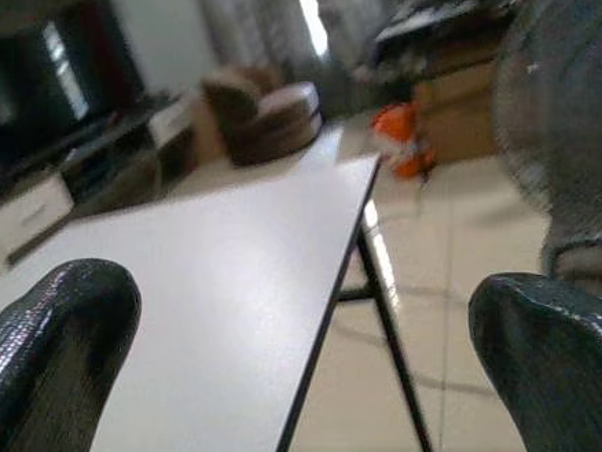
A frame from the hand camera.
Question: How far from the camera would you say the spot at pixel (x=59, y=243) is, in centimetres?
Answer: Approximately 99.4 centimetres.

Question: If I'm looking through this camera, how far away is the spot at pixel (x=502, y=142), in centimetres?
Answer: 79.7 centimetres from the camera.

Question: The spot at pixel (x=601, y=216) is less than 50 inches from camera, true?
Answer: Yes.

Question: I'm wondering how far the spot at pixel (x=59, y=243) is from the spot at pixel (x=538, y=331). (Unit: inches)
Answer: Close to 40.4 inches.

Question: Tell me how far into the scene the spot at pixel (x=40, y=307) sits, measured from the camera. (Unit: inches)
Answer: Its depth is about 3.0 inches.

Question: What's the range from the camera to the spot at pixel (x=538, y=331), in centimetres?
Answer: It's roughly 8.6 centimetres from the lens.

